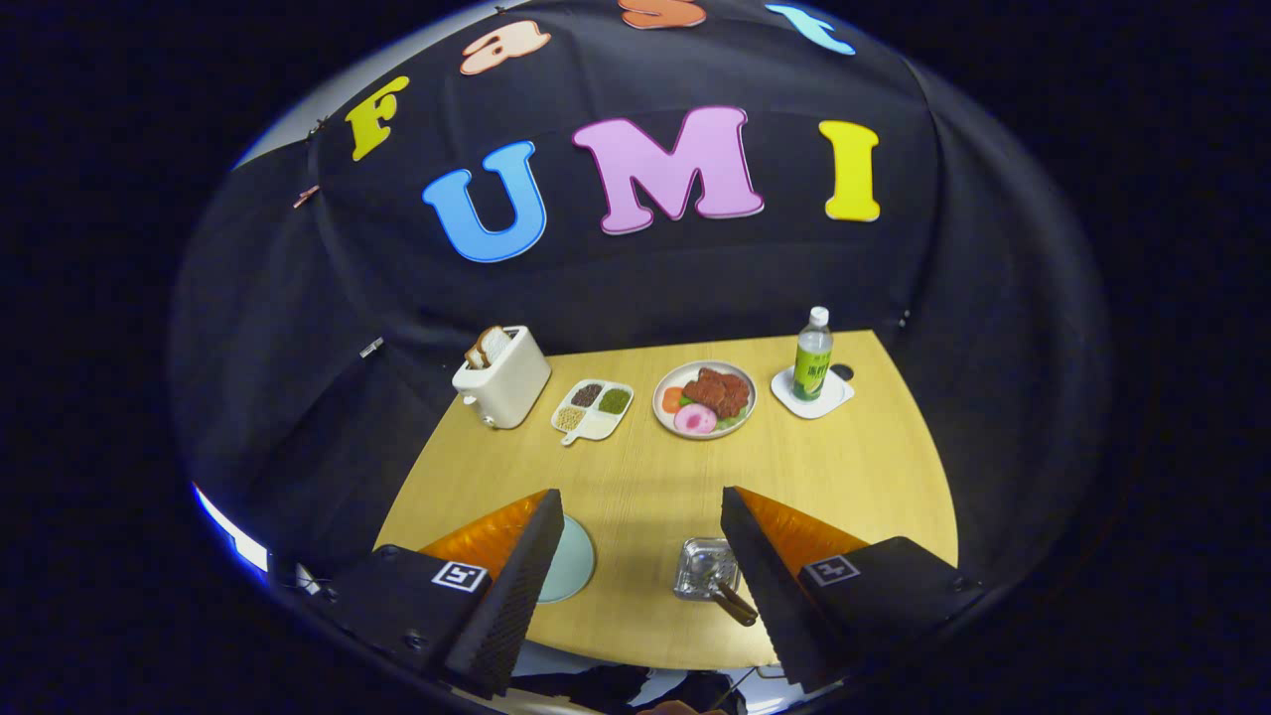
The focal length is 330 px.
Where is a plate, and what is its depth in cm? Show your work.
Location: (681, 375)
Endpoints: (653, 400), (756, 400)
Size in pixels = 756 − 653 = 103 px
True size ≈ 20.8 cm
Depth = focal length × true size / size in pixels = 330 × 20.8 / 103 = 66.6 cm
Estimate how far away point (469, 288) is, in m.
0.830
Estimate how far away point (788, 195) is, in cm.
57.8
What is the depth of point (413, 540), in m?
0.465
